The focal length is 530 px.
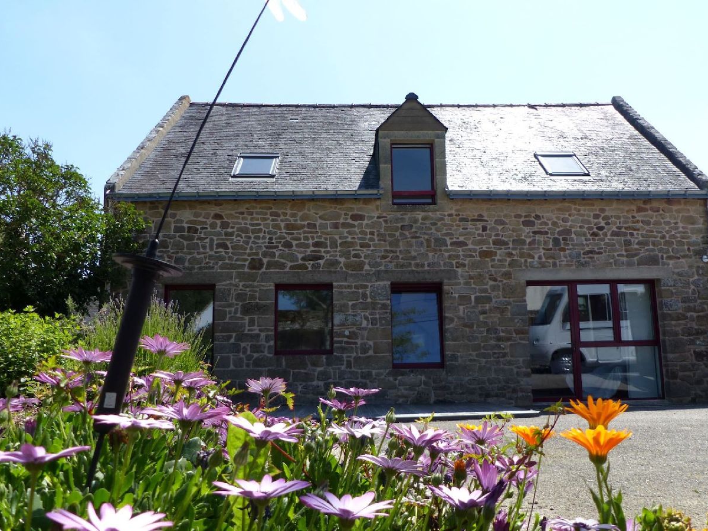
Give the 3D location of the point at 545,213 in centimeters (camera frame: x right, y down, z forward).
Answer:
(337, -92, 931)

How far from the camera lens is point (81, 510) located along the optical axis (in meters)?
0.92

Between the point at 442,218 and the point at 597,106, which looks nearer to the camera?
the point at 442,218

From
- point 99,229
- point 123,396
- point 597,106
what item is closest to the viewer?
point 123,396

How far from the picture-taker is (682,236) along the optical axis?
934 cm

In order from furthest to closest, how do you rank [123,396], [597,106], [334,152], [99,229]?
[597,106] > [334,152] > [99,229] > [123,396]

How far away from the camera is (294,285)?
29.9 feet

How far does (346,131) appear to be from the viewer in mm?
11159

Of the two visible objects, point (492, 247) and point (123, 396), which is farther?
point (492, 247)

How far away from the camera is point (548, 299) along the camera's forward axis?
931 centimetres

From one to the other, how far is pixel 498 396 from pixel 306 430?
754 centimetres

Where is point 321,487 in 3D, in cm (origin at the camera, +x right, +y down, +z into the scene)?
(-7, 51, 122)

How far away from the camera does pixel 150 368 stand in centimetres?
363

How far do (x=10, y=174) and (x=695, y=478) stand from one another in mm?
9557

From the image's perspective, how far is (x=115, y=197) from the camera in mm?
8819

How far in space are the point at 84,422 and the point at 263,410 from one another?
0.63 metres

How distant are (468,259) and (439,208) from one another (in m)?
1.01

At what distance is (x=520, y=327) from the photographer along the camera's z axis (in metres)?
8.93

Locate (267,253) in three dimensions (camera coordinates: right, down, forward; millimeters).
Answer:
(-1462, -196, 9020)

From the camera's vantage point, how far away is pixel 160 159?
33.0 feet

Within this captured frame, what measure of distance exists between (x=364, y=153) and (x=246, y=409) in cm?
885

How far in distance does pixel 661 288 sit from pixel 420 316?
423cm
